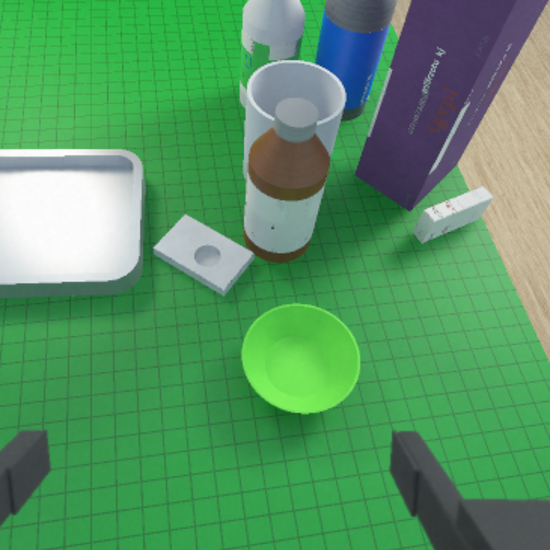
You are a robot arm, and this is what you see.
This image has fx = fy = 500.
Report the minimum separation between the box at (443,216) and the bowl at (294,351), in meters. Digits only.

0.132

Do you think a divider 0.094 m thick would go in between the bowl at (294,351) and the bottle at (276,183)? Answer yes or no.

No

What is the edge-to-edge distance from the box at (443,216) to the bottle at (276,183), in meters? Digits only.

0.098

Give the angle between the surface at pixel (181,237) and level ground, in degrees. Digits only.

0

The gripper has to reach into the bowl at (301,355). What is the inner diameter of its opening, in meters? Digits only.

0.087

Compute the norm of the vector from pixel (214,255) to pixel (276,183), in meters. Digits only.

0.105

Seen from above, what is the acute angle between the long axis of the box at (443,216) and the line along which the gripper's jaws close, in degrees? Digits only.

27

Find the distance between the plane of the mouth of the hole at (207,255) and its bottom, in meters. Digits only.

0.008

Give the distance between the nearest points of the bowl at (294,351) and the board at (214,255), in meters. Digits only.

0.045

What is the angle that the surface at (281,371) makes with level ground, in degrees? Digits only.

0

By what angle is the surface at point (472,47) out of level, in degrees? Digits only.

90

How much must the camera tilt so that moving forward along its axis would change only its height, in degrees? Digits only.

34

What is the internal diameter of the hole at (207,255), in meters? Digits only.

0.023

